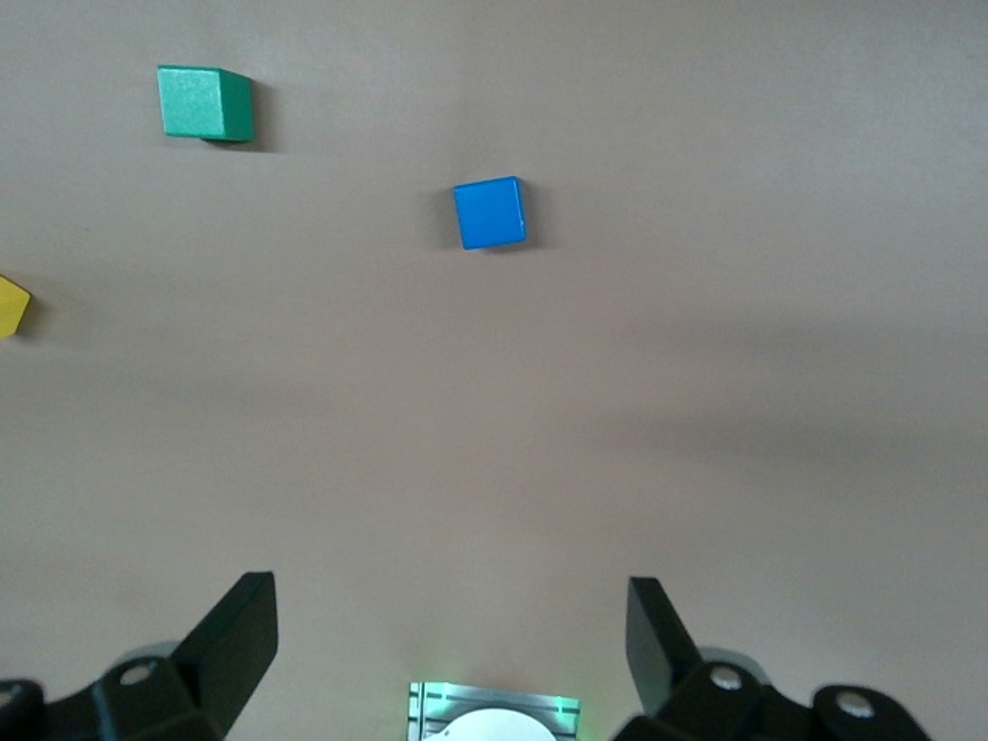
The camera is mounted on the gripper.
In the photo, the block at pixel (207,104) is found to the left of the gripper.
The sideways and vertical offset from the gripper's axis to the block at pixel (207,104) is 0.204 m to the left and 0.228 m up.
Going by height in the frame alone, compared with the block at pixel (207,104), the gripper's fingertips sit lower.
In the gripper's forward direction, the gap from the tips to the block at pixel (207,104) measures 0.312 m.
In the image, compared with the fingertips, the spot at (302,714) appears lower.
